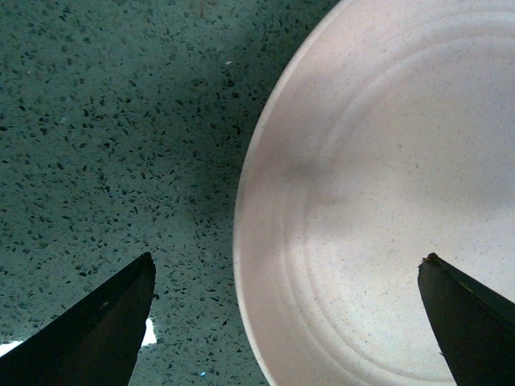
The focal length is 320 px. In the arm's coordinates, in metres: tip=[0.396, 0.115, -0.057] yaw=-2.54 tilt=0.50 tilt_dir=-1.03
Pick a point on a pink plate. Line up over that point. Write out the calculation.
Pink plate: at (387, 200)
Going straight down, the gripper lands at: (275, 248)
Offset right in the image: about 0.047 m
Offset up in the image: about 0.021 m
Image right, in the arm's axes = (cos(yaw), sin(yaw)) = (cos(-2.54), sin(-2.54)) = (-0.824, -0.566)
Image up, in the arm's axes = (-sin(yaw), cos(yaw)) = (0.566, -0.824)
Move = offset right * image right + offset up * image up = 0.047 * (-0.824, -0.566) + 0.021 * (0.566, -0.824) = (-0.027, -0.044) m
Target = tip + move = (0.396, 0.115) + (-0.027, -0.044) = (0.369, 0.071) m
Length of the move = sqrt((-0.027)^2 + (-0.044)^2) = 0.052 m
Lined up to begin with (within 0.02 m)? 0.052 >= 0.02, so no
